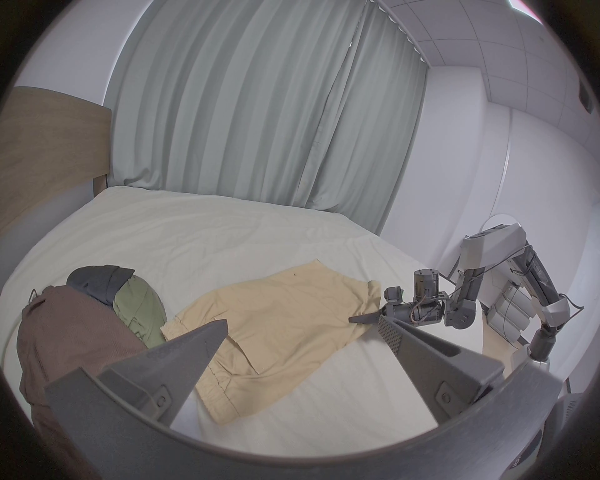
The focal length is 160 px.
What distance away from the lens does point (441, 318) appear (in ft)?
0.867

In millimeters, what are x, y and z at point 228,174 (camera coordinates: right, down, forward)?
(-493, -454, 1019)

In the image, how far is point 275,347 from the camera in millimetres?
244

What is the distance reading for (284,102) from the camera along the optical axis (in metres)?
0.903

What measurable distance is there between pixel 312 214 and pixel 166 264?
1.079 metres

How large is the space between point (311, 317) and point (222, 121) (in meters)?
1.152

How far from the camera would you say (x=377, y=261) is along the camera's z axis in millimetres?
750

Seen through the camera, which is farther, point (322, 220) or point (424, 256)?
point (424, 256)

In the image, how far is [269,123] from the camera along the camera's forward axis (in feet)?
3.145

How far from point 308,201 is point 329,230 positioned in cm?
58.5

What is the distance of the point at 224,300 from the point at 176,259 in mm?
199

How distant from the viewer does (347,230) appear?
1.128 m

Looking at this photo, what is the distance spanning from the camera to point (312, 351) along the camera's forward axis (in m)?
0.250

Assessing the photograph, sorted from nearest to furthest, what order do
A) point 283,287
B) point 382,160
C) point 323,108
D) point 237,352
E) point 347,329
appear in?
point 237,352 < point 347,329 < point 283,287 < point 323,108 < point 382,160

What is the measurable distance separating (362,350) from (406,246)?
2.000m

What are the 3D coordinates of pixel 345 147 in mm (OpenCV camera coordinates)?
(405, -827, 1296)

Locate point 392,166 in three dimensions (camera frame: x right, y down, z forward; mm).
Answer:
(1083, -866, 1645)

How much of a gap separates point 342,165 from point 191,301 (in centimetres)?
148.2

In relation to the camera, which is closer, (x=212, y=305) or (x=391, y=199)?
(x=212, y=305)

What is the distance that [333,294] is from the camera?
0.411 meters

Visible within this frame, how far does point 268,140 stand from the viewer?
101.4 centimetres

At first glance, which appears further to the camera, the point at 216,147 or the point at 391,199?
the point at 391,199

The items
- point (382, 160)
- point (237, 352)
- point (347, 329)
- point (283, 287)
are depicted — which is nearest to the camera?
point (237, 352)
